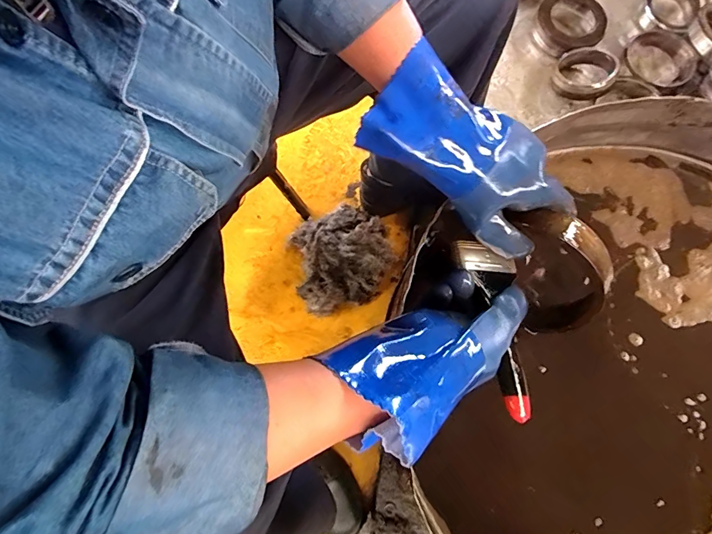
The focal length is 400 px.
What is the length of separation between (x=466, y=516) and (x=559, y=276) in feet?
0.91

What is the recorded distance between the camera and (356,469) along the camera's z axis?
0.67m

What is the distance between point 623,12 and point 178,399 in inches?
44.74

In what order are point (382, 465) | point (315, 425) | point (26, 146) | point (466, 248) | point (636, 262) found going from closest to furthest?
1. point (26, 146)
2. point (315, 425)
3. point (466, 248)
4. point (636, 262)
5. point (382, 465)

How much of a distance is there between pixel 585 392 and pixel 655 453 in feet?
0.28

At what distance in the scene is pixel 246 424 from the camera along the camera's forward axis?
23.6 cm

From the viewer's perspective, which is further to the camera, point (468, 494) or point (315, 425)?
point (468, 494)

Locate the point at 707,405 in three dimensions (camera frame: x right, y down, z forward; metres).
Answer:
(0.369, 0.146, 0.420)

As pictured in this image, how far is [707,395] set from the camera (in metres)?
0.42

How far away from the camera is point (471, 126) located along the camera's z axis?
33.1 cm

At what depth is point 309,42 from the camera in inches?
14.20

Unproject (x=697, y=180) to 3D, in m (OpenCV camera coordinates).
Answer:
(0.416, -0.106, 0.488)

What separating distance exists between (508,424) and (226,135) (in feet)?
1.27

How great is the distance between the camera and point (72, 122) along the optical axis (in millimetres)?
168

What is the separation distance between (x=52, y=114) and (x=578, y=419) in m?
0.50

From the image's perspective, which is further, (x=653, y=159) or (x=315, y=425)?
(x=653, y=159)

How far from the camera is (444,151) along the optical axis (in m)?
0.33

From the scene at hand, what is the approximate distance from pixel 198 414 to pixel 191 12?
0.22 meters

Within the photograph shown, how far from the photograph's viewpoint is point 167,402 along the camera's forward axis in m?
0.22

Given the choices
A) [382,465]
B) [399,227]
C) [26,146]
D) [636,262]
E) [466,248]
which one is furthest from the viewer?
[399,227]

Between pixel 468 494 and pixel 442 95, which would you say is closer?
pixel 442 95

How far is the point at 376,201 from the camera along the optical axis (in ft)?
2.48

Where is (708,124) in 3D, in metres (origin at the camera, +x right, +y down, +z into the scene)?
(0.389, -0.157, 0.442)
